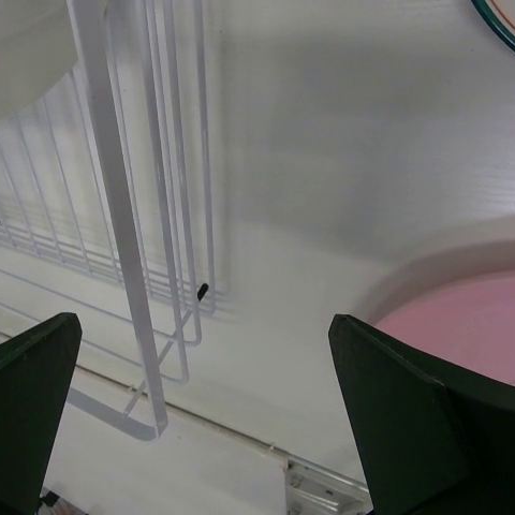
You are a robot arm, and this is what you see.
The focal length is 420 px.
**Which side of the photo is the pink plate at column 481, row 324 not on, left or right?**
left

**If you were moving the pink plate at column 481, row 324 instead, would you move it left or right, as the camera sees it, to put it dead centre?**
left

